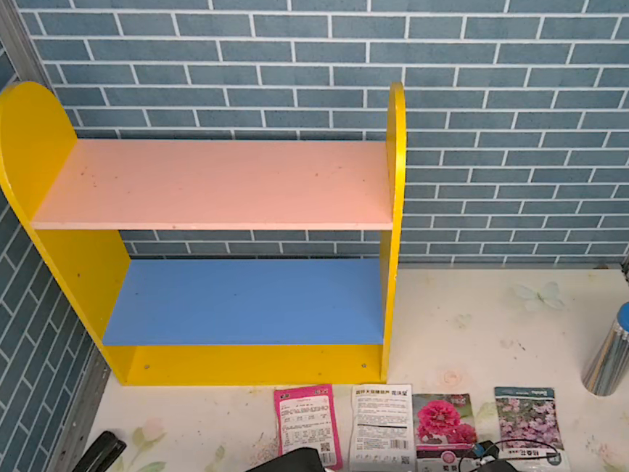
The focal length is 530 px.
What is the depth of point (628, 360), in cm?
93.5
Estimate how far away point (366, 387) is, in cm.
102.2
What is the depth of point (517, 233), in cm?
120.4
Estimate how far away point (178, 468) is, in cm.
92.8
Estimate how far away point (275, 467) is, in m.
0.522
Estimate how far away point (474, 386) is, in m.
1.032
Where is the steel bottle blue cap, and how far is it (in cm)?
(625, 340), 90.1 cm
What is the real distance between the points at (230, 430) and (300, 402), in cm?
13.7
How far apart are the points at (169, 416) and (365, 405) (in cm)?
36.2
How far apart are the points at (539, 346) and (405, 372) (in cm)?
29.2
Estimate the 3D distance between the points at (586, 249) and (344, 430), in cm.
72.5
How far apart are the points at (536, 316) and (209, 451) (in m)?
0.722
